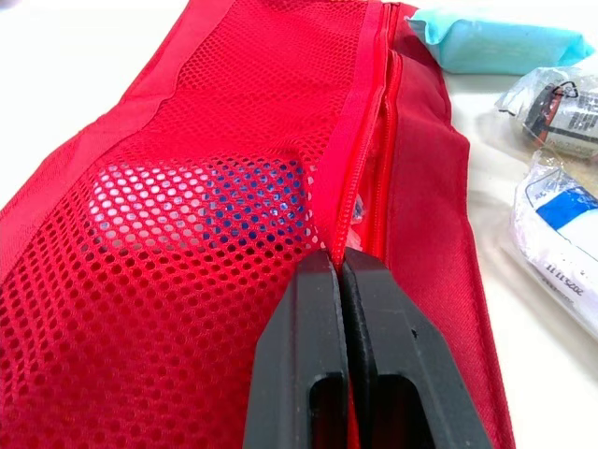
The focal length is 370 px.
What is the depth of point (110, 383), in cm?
8.9
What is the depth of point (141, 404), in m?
0.087
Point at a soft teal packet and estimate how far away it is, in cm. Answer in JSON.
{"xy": [472, 44], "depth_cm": 20.5}
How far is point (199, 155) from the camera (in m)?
0.137
